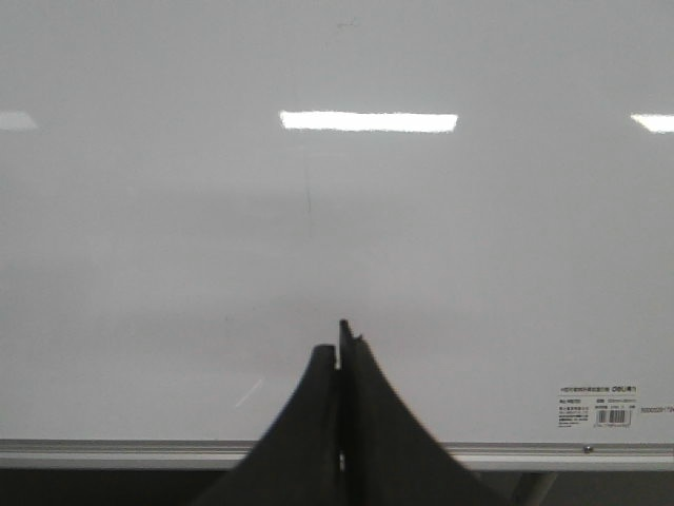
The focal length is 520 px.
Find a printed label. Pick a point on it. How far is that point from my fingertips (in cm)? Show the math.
Where the fingertips would meet: at (347, 383), depth ~ 11.7 cm
Printed label: at (613, 405), depth ~ 33.5 cm
Forward = object depth - fingertip depth = 33.5 - 11.7 = 21.8 cm
Right of the fingertips ~ 17.6 cm
Down from the fingertips ~ 7.3 cm
Straight-line distance = sqrt(forward**2 + right**2 + down**2) = sqrt(21.8**2 + 17.6**2 + 7.3**2) = 29.0 cm
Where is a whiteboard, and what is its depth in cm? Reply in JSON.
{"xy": [159, 265], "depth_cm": 30.7}
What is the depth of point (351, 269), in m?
0.308
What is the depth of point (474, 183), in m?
0.299
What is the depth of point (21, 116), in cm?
29.1
